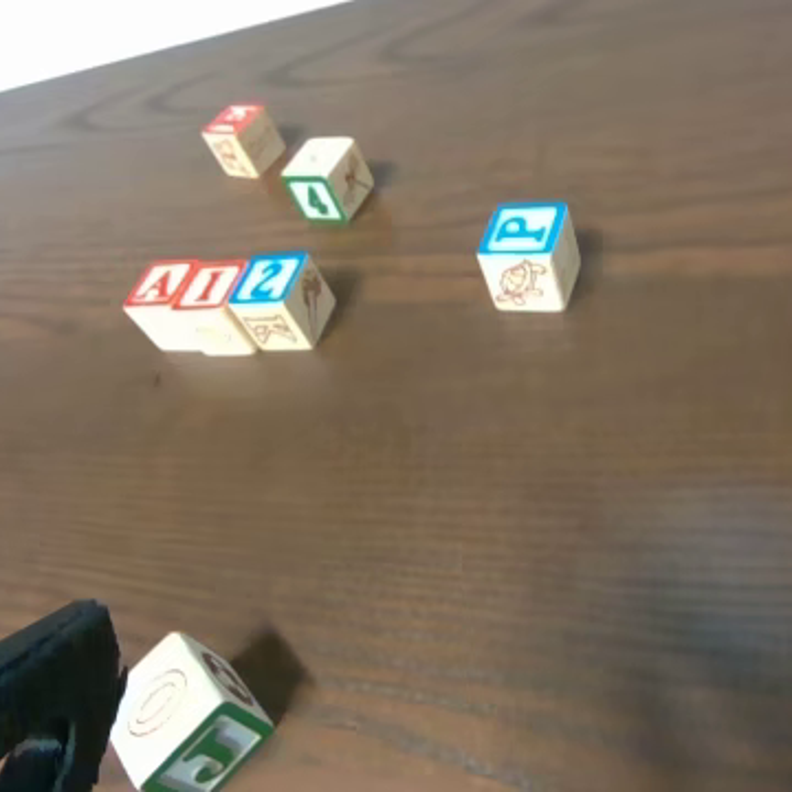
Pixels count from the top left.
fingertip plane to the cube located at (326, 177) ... 0.28 metres
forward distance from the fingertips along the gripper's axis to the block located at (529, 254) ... 0.19 metres
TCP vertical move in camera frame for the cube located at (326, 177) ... Up
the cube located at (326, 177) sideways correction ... 0.06 metres left
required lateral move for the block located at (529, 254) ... Right
